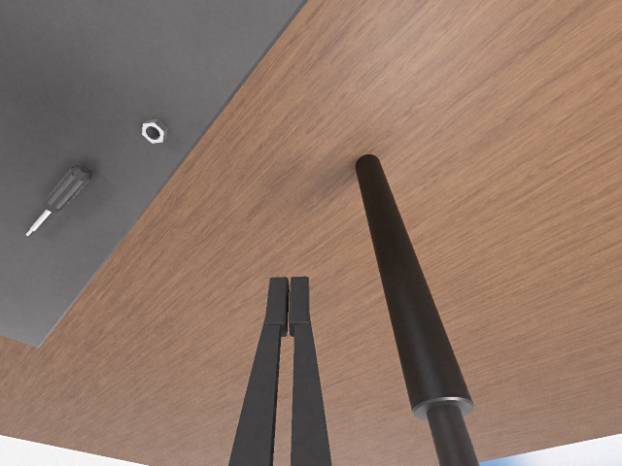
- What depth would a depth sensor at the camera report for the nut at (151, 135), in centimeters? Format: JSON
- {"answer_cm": 19.6}
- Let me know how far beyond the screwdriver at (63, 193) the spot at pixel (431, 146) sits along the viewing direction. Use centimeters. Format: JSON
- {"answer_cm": 80.0}
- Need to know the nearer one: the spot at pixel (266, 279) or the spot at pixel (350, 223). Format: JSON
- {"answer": "spot at pixel (350, 223)"}
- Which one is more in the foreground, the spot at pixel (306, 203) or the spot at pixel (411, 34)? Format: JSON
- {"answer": "spot at pixel (411, 34)"}
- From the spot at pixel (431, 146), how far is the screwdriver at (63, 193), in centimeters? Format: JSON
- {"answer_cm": 103.1}
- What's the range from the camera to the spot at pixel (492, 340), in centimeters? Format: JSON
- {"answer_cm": 178.5}
